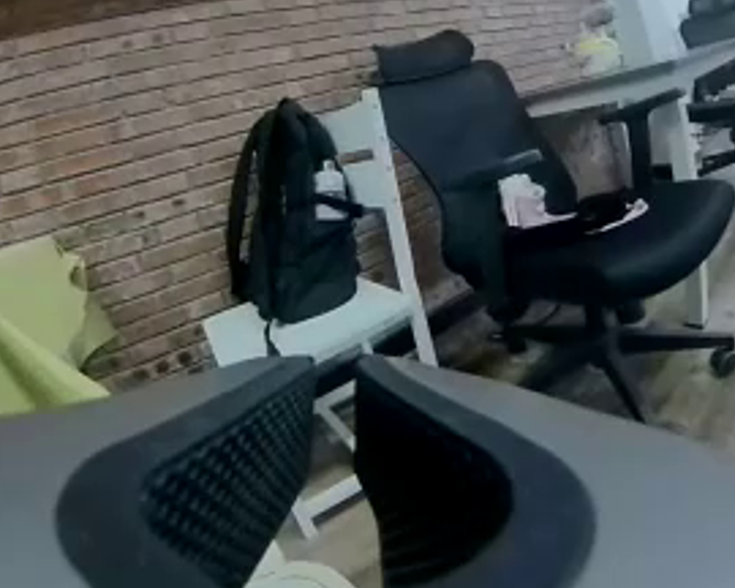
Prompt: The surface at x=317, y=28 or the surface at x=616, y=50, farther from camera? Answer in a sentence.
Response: Of the surface at x=317, y=28 and the surface at x=616, y=50, the one farther from the camera is the surface at x=616, y=50.

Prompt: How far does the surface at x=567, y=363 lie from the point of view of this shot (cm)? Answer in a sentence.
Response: The surface at x=567, y=363 appears at a camera distance of 98.9 cm.

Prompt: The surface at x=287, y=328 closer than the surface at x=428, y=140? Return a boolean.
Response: True

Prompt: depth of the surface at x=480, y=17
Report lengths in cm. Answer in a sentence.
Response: The estimated depth of the surface at x=480, y=17 from the camera is 140.8 cm.

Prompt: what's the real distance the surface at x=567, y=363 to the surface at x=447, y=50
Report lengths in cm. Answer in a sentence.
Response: distance from the surface at x=567, y=363 to the surface at x=447, y=50 is roughly 96.6 cm

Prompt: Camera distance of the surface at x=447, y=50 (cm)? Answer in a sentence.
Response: The surface at x=447, y=50 lies at roughly 112.1 cm from the camera.

